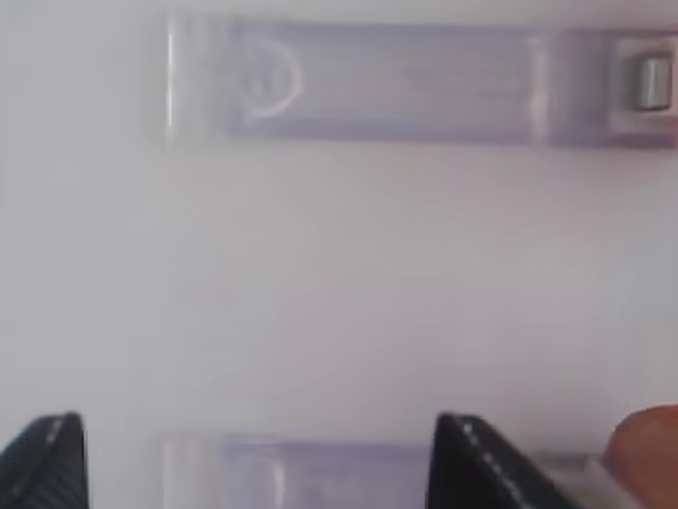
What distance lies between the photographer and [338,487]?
292 mm

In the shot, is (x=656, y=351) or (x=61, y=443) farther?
(x=656, y=351)

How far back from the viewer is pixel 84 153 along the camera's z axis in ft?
0.90

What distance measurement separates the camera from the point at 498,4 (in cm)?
27.7

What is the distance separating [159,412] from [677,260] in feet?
0.53

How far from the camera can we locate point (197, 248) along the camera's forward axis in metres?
0.28

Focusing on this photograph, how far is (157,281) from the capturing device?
28.1cm

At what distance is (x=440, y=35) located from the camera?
277 mm

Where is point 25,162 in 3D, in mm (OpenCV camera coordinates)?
(-94, -28, 274)

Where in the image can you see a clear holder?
(298, 492)

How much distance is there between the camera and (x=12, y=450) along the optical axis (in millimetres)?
102

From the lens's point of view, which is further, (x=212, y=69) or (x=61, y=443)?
(x=212, y=69)

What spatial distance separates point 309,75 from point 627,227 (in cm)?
10.5

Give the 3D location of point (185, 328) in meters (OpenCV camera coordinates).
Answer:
(-0.047, 0.023, 0.283)

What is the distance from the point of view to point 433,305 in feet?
0.94

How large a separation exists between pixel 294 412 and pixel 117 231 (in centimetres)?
7.8

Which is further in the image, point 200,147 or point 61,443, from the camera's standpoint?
point 200,147

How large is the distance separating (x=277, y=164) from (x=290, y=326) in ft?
0.16
